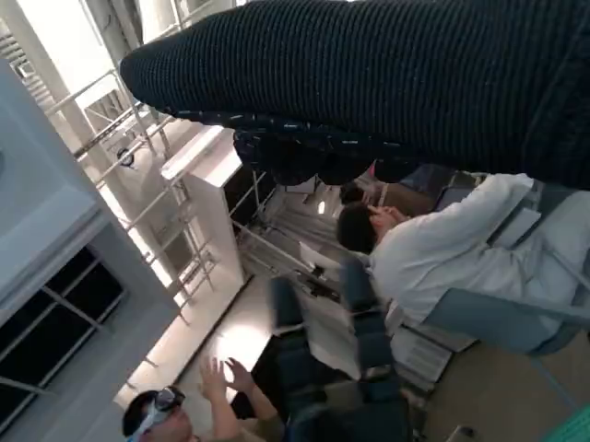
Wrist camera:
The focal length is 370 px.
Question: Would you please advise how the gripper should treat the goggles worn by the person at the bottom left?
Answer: Leave them alone, since they are on a person's head and reaching for them could hurt someone.

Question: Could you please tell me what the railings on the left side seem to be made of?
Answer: Most likely metal

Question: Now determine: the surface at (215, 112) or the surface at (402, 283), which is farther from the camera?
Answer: surface at (402, 283)

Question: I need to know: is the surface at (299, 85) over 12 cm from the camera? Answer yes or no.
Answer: No

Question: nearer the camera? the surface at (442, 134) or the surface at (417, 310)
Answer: surface at (442, 134)

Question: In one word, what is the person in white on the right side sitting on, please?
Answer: Chair

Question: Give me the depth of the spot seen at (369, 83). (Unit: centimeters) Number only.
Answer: 6.3

